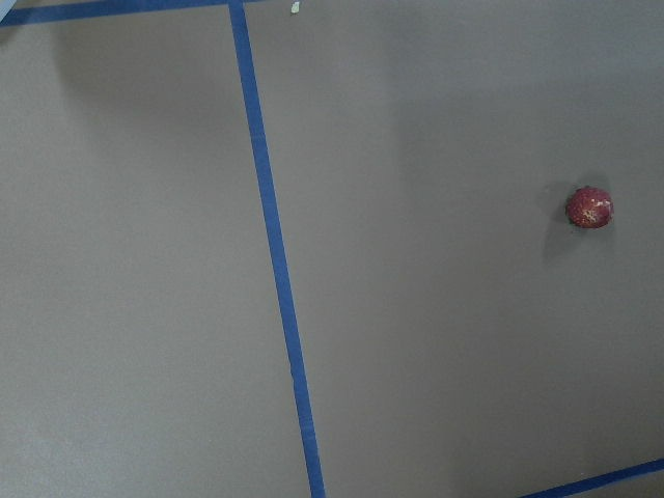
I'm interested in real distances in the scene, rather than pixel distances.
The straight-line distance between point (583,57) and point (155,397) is 0.392 m.
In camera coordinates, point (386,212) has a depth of 0.342 m.
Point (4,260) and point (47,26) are 0.150 m apart.
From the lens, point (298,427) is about 0.343 m away.
